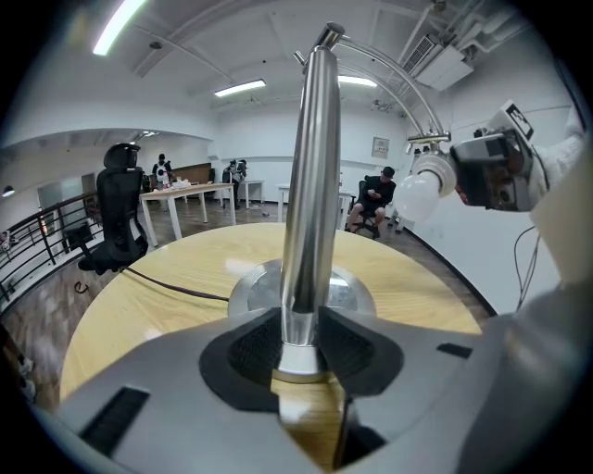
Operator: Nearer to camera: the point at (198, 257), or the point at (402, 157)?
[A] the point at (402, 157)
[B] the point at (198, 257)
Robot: B
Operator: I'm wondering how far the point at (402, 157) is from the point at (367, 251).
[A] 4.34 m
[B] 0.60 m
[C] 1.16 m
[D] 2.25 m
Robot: A
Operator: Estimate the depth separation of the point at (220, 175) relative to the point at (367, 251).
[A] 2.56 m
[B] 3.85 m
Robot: B
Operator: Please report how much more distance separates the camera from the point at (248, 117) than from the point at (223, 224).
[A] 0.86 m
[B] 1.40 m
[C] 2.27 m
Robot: A
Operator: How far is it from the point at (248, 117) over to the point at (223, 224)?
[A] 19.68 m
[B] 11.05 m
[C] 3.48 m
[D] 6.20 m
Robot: C
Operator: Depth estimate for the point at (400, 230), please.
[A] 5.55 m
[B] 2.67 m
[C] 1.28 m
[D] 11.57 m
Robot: B
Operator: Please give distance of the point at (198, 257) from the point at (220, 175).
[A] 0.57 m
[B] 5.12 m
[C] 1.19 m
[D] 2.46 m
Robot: B
